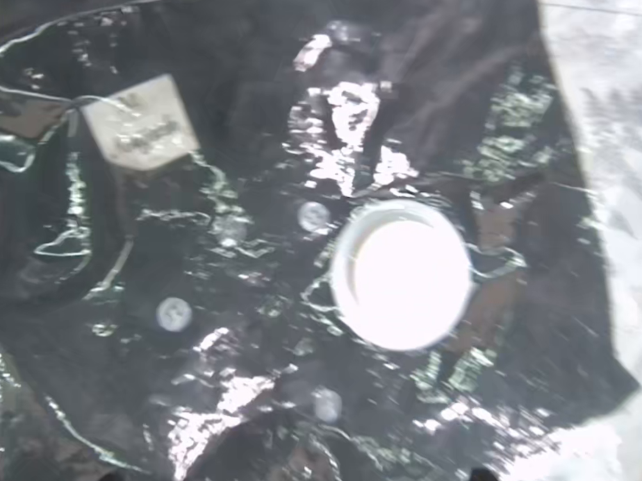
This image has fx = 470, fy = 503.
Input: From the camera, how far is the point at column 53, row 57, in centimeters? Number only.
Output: 14.3
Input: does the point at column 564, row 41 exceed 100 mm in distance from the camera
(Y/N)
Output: Y
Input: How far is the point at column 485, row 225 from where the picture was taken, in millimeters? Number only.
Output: 214
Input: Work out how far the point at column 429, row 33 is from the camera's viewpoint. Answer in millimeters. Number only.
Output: 197
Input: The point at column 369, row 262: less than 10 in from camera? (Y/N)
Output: Y
